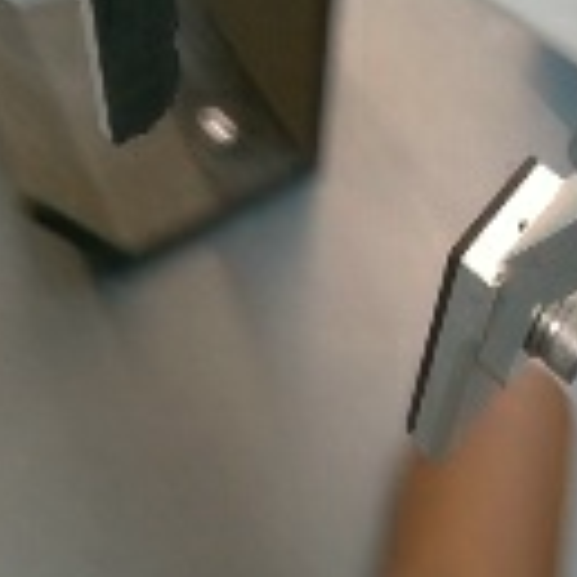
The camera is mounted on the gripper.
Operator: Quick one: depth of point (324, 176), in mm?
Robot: around 260 mm
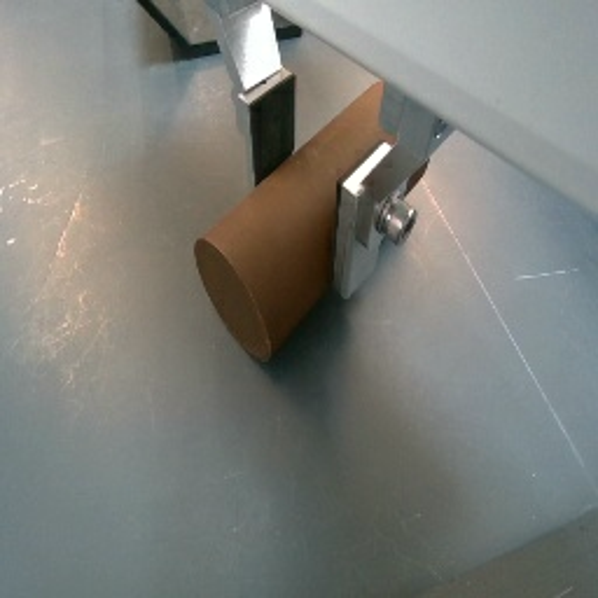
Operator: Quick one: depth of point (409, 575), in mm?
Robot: around 111 mm
